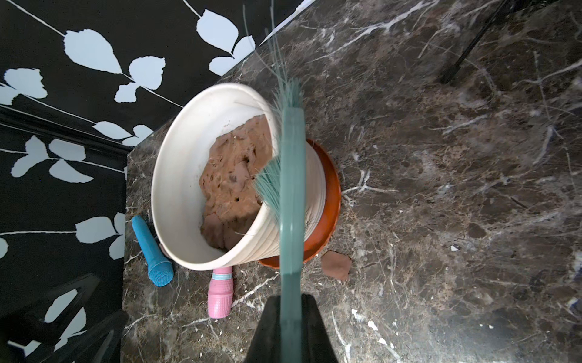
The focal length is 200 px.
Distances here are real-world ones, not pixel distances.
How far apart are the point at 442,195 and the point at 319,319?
26.6 cm

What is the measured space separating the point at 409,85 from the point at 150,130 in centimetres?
75.4

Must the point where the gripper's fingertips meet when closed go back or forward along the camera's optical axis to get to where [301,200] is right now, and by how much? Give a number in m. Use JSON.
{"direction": "back", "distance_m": 0.017}

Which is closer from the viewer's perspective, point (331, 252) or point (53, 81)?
point (331, 252)

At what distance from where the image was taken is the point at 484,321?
0.223m

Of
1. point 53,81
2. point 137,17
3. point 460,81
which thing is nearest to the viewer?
point 460,81

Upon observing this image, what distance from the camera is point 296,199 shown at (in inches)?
3.06

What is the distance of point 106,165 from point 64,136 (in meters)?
0.119

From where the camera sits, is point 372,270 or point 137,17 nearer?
point 372,270

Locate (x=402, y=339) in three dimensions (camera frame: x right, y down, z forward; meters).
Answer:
(0.143, 0.180, 0.255)

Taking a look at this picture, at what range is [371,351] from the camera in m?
0.268

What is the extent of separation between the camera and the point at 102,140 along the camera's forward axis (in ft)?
2.195

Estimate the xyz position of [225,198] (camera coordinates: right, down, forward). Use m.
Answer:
(-0.089, 0.016, 0.292)

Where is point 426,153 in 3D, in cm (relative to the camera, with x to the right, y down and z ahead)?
(18.8, -4.2, 27.8)

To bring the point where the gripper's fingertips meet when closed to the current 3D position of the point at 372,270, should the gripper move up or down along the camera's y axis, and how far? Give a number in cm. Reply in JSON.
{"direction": "down", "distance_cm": 5.9}

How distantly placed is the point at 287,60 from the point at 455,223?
400mm

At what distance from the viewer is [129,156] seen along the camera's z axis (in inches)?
27.85

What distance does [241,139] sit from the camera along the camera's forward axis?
0.992 feet

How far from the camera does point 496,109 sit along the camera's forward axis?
0.819 ft

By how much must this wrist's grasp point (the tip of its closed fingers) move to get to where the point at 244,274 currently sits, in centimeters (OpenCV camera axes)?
(-8.5, 10.6, 29.3)

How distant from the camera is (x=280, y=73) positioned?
42.2cm

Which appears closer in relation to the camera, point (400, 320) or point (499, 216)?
point (499, 216)

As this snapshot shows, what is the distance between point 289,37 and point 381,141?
304 millimetres

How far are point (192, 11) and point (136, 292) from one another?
0.653 m

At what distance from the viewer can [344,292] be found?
0.974ft

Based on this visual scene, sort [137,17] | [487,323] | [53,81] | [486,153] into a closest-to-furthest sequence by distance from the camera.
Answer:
[487,323], [486,153], [137,17], [53,81]

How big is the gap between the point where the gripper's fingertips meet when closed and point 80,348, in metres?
0.220
